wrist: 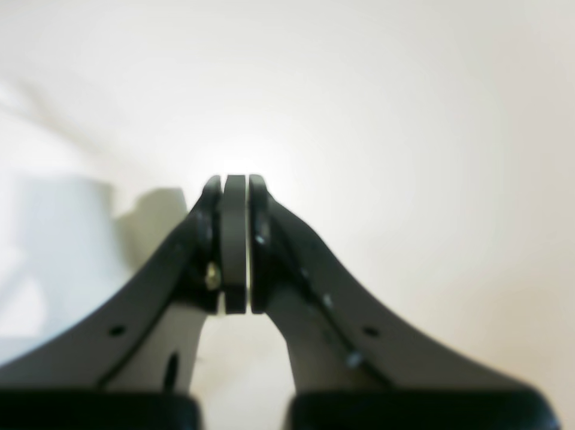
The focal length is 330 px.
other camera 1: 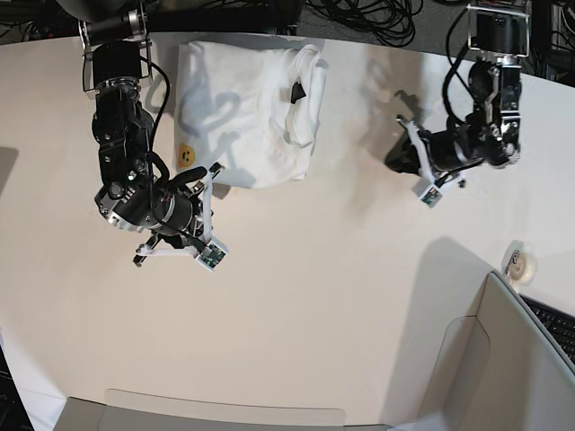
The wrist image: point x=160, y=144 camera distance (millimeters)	188
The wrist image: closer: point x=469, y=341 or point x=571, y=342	point x=469, y=341
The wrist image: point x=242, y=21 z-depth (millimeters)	204
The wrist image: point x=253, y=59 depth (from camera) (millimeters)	208
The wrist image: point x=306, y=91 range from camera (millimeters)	223
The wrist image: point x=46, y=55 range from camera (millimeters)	165
